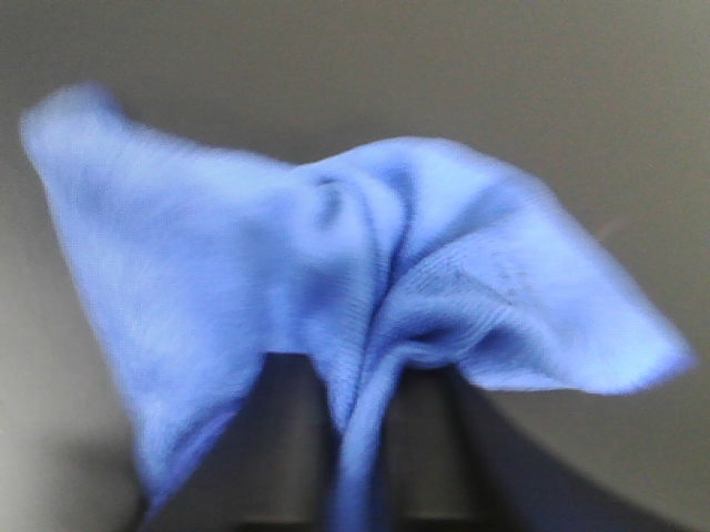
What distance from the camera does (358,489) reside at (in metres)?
0.101

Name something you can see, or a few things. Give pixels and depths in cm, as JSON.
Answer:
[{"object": "blue cloth", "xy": [223, 255], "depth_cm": 13.0}]

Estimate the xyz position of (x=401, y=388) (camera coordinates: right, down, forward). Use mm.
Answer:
(8, 25, 99)

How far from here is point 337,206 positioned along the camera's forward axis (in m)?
0.132

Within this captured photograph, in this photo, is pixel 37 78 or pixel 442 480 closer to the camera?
pixel 442 480

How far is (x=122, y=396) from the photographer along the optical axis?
0.146m

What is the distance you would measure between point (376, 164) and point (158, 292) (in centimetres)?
6.2

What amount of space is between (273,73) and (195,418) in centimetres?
9.7

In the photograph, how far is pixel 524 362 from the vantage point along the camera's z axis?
0.136 meters

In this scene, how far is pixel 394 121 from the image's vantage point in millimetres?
170

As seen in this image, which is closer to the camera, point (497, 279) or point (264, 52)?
point (497, 279)

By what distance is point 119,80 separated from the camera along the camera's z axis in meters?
0.154

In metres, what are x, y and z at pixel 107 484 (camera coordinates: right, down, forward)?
(-0.066, 0.063, 0.148)

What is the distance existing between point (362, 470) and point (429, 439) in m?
0.022

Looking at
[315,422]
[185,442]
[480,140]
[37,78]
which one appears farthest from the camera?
[480,140]

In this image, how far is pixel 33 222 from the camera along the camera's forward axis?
151 mm

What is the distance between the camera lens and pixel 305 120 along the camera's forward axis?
0.533 feet

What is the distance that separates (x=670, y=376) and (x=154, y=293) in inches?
6.69
